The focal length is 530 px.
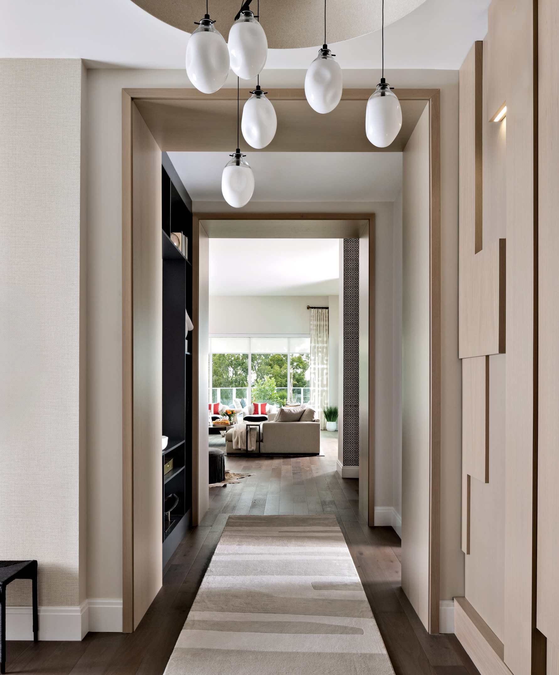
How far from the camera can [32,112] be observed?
2426mm

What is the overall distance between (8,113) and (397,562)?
10.9ft

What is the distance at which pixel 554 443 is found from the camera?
1615 millimetres

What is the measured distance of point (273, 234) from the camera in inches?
196

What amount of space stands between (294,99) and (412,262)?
1028 mm

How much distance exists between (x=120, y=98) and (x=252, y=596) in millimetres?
2585

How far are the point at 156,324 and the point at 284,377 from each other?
9.53m

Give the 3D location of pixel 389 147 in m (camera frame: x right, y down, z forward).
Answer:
(0.62, -1.08, 3.04)

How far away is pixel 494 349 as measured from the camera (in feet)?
6.70

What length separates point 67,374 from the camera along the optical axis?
7.88 ft

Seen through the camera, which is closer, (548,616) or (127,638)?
(548,616)

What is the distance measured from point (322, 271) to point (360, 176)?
5243 mm

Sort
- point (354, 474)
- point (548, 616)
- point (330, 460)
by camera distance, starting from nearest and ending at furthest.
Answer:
point (548, 616) < point (354, 474) < point (330, 460)

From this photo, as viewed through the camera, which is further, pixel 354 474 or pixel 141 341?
pixel 354 474

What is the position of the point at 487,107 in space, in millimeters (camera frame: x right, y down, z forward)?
(863, -954, 2213)

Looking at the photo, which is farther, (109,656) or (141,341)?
(141,341)

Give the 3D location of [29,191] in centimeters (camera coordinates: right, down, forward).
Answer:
(-113, -66, 242)

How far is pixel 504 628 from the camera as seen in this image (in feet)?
6.39

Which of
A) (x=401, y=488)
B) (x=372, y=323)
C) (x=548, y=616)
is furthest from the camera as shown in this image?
(x=372, y=323)

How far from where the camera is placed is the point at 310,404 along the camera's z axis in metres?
12.3

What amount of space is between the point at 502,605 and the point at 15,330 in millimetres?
2317

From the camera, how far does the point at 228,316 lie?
12367 mm

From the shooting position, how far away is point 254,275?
957 centimetres
